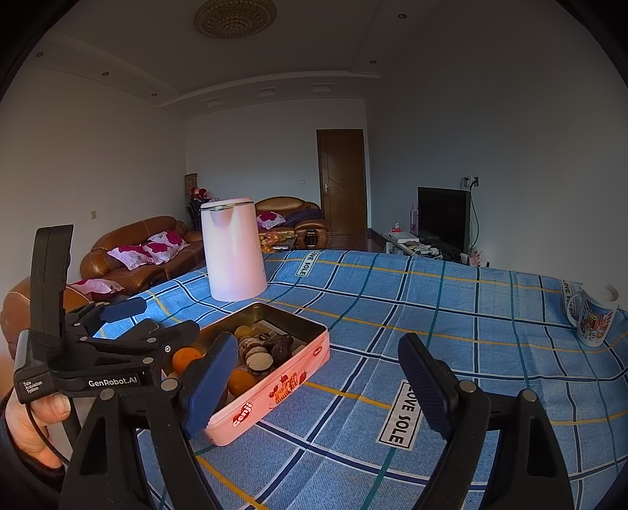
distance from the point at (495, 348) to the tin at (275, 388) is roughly 31 centimeters
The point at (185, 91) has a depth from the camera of 269 centimeters.
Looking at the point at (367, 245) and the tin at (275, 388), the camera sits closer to the tin at (275, 388).
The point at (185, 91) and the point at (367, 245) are 407 centimeters apart.
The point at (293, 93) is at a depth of 343 centimeters.
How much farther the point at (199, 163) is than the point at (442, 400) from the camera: 386 centimeters.
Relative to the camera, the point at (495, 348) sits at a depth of 27 centimeters.
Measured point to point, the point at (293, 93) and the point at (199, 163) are 219 centimeters apart.
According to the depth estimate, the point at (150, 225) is 262 centimeters from the camera.
